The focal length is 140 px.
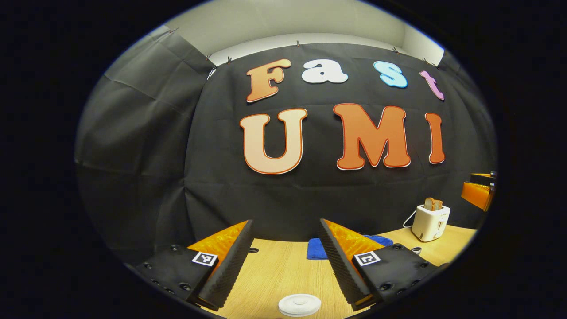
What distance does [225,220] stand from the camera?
0.640 meters

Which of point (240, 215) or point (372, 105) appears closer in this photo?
point (372, 105)

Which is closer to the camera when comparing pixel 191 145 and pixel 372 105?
pixel 372 105

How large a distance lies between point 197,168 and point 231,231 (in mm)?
665

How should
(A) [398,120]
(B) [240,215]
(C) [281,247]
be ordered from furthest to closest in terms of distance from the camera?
(B) [240,215]
(C) [281,247]
(A) [398,120]

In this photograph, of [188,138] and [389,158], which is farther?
[188,138]

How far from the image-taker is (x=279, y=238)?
2.027 feet

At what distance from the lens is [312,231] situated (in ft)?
1.895

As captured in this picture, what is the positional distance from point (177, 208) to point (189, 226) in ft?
0.497

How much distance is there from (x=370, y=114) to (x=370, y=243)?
23.95 inches

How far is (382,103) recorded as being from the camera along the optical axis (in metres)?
0.486

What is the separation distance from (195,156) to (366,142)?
2.688 feet

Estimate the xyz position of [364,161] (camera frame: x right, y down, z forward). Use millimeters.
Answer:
(324, -3, 505)

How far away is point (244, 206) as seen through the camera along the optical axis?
0.640 meters

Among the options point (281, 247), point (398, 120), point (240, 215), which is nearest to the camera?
point (398, 120)

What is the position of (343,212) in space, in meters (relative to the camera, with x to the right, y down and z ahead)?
(0.258, 0.249, 0.539)

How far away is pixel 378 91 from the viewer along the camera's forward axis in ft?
1.612

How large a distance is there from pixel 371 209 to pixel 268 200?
0.471m

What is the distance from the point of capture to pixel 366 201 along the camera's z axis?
51.0cm

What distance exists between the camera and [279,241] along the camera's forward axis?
2.052 ft

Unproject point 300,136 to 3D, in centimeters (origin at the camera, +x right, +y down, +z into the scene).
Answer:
(7.0, -12.5, 59.1)

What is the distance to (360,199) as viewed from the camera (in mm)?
518

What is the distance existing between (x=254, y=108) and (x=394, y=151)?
69.5 cm
